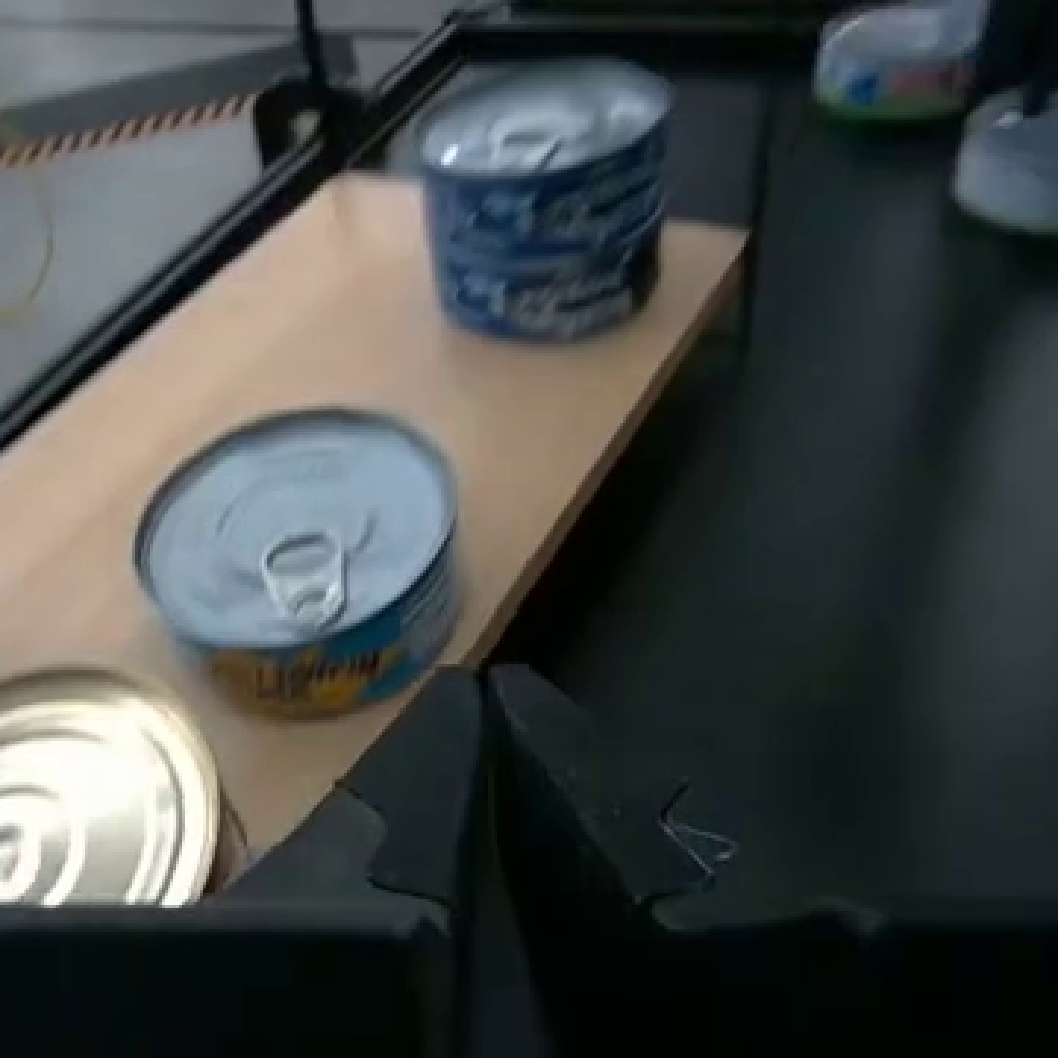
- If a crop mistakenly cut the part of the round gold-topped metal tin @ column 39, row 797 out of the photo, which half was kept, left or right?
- Right
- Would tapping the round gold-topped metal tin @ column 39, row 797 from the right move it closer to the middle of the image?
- No
